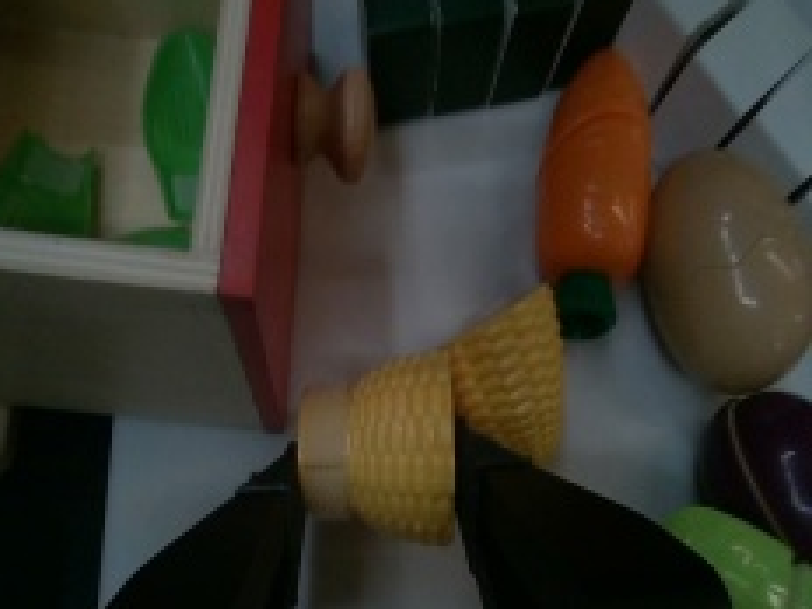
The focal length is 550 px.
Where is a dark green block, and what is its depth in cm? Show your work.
Pixel: (404, 40)
Opposite edges: (368, 23), (434, 17)
Size in pixels = √((434 − 368)² + (23 − 17)²) = 66 px
Real size ≈ 2.0 cm
Depth = focal length × real size ÷ size in pixels = 550 × 2.0 ÷ 66 = 16.7 cm
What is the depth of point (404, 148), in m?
0.192
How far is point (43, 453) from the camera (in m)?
0.171
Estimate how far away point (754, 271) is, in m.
0.147
